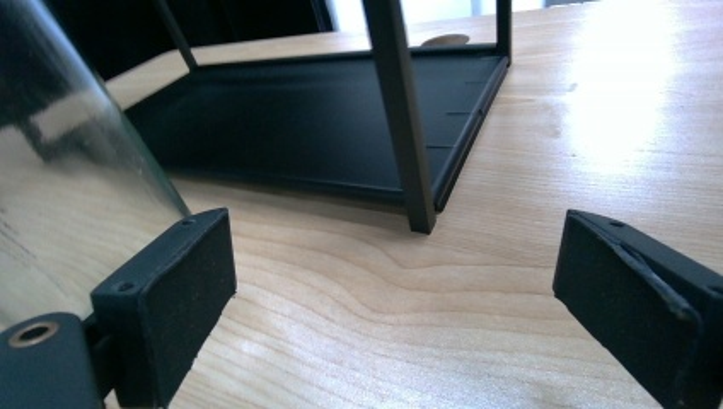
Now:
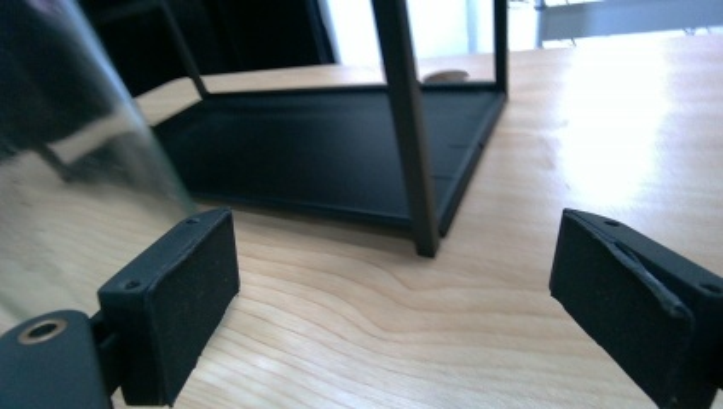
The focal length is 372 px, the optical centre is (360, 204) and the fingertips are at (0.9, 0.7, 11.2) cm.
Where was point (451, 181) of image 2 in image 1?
[448, 152]
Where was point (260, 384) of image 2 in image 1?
[242, 369]
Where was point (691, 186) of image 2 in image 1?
[709, 151]
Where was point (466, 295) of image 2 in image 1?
[462, 273]
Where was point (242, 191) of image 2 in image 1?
[230, 166]
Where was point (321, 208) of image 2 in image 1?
[311, 183]
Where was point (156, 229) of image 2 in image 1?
[128, 207]
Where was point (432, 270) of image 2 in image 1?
[426, 246]
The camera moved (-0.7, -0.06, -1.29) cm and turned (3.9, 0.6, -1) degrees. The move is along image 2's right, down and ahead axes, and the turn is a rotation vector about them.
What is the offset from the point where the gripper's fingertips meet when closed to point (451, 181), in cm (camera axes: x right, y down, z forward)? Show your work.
Match in image 1: (448, 152)
Lens distortion: small
Without the rotation = (448, 152) rotated by (-3.9, -0.6, 1) degrees = (444, 179)
Shift in x = 444 - 451 = -7 px, too small to triangulate
Estimated depth ≈ 22.8 cm
Right of the camera = (x - centre x) * depth / focal length = (451 - 360) * 22.8 / 372 = 5.6 cm
Down from the camera = (y - centre y) * depth / focal length = (181 - 204) * 22.8 / 372 = -1.4 cm
From the fingertips = (right, down, depth) - fingertips = (5.6, -1.4, 22.8) - (0.9, 0.7, 11.2) = (4.7, -2.1, 11.6) cm
Between the fingers? no
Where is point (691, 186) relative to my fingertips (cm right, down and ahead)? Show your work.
Match in image 1: (709, 151)
Lens distortion: small
Without the rotation = (709, 151) rotated by (-3.9, -0.6, 1) degrees = (700, 183)
Shift in x = 700 - 691 = 9 px, too small to triangulate
Estimated depth ≈ 19.5 cm
Right of the camera ≈ 17.5 cm
Down from the camera ≈ -0.9 cm
From the fingertips = (right, down, depth) - fingertips = (17.5, -0.9, 19.5) - (0.9, 0.7, 11.2) = (16.6, -1.6, 8.3) cm
Between the fingers? no
